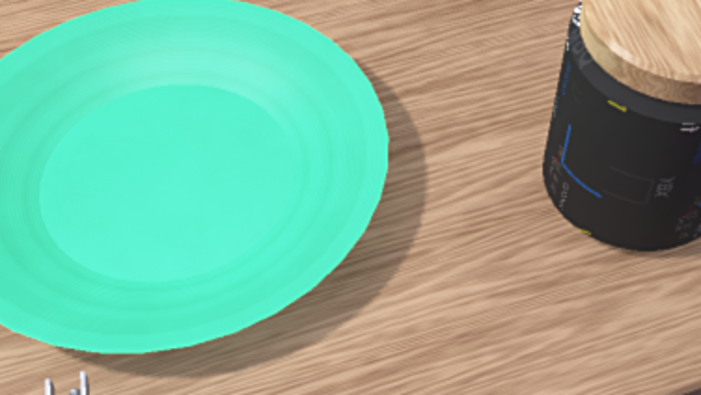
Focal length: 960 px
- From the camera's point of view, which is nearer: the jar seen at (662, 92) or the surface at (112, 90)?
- the jar seen at (662, 92)
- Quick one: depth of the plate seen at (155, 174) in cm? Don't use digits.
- forty-five centimetres
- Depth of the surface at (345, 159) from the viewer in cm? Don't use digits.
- forty-four centimetres
